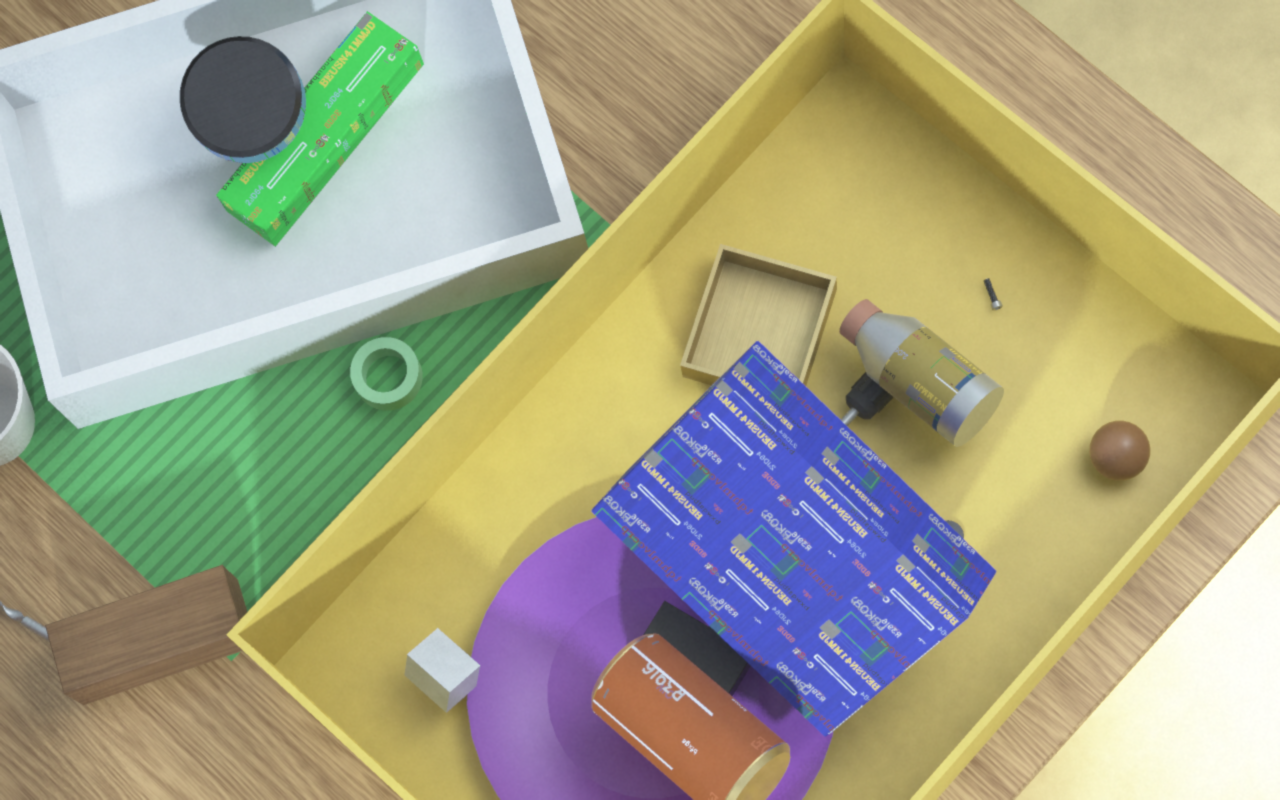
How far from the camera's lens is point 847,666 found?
1.75 m

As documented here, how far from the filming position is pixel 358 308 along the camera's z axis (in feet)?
6.14

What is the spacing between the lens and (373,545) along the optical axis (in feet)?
6.13

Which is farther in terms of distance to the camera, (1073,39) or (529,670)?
(1073,39)

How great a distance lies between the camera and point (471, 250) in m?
1.87

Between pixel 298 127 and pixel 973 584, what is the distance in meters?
0.58

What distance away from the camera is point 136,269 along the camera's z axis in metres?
1.96

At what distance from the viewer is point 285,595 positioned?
70.40 inches

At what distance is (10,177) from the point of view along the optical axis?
1.91 meters

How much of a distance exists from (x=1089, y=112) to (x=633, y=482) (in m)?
0.45

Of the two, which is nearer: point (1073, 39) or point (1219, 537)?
point (1219, 537)

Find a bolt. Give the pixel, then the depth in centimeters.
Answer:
(992,295), 190.3 centimeters

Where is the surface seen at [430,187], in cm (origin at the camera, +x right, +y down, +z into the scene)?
(-14.9, -15.1, 195.9)

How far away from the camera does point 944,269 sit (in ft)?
6.29

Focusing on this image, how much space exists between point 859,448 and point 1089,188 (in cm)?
24.4

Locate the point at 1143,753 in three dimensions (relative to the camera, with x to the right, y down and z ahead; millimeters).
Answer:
(452, 317, 2467)

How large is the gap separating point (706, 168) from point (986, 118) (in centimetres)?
19.3

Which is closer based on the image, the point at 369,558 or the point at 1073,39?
the point at 369,558

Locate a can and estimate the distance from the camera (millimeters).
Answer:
[242,99], 1902 millimeters
